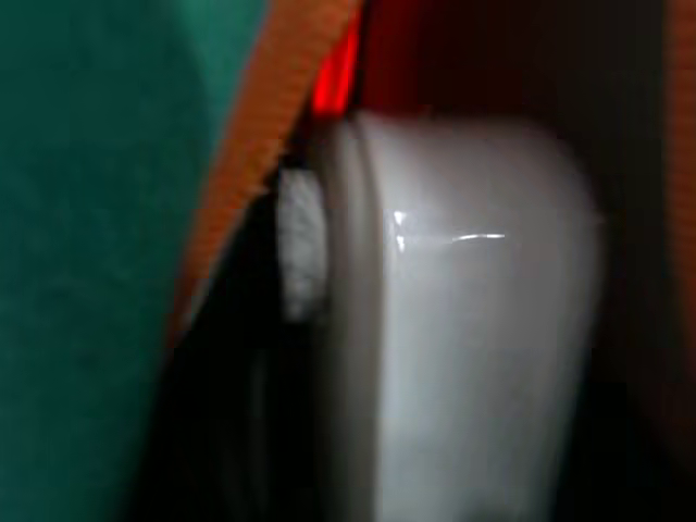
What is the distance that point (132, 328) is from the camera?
0.134ft

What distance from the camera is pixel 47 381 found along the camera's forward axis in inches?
1.21

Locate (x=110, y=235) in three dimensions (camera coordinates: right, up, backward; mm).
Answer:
(-18, 2, -32)

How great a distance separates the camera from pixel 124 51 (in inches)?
1.21

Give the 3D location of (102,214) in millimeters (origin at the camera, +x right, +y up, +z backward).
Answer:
(-18, 4, -32)

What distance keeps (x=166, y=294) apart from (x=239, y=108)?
2.5 cm

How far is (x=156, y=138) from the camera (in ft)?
0.11

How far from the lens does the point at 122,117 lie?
32mm

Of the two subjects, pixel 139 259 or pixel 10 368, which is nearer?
pixel 10 368

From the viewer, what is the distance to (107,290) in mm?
34

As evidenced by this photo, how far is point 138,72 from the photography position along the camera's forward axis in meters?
0.03

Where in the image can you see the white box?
(468, 326)

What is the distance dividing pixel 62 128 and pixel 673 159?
0.198 ft

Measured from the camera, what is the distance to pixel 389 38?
0.293ft
